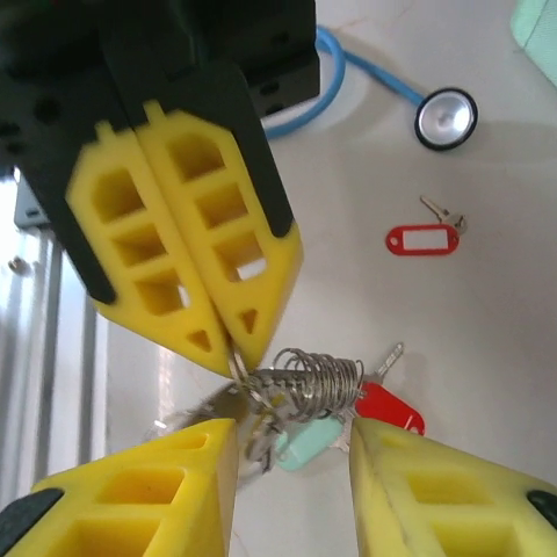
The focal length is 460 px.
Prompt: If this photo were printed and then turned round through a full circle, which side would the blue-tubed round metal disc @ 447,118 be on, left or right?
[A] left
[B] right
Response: B

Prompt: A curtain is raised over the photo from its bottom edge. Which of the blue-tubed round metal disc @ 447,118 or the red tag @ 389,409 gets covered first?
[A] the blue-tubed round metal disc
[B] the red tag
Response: B

